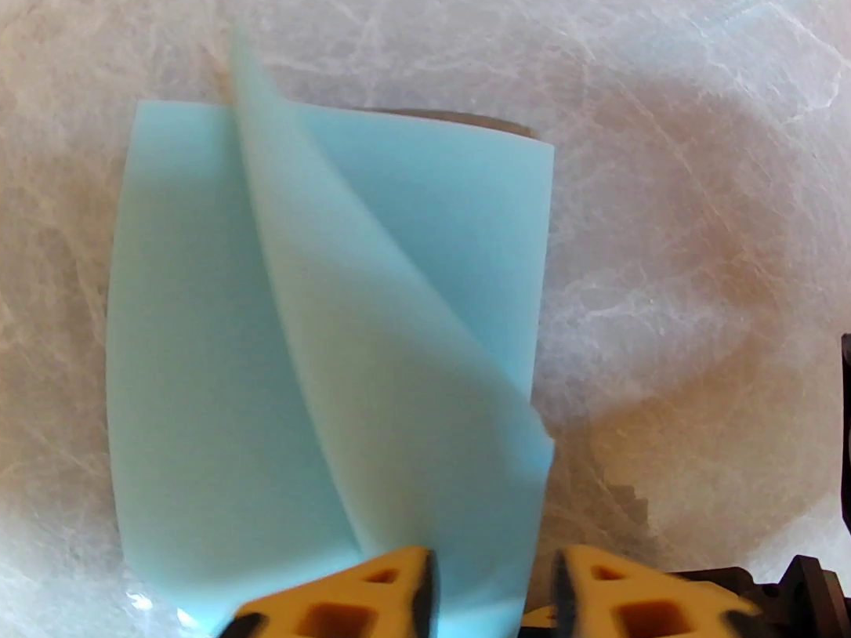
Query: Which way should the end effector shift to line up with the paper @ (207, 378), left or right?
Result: left
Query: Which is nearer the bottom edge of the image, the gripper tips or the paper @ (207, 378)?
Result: The gripper tips.
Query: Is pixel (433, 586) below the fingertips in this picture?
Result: Yes.
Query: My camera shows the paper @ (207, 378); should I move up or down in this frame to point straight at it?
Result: up
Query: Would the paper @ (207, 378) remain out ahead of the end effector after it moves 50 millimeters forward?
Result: No.
